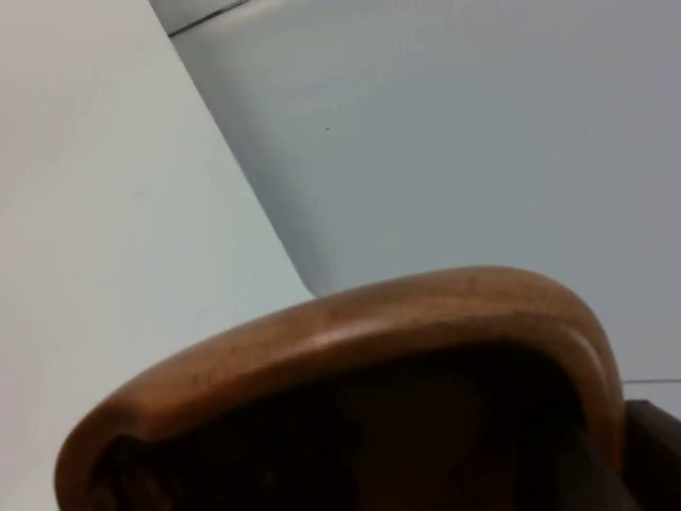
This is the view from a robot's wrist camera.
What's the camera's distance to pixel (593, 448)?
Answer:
9.8 centimetres
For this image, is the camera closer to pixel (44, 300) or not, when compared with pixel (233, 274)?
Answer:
yes
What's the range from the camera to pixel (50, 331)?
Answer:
39.8 centimetres
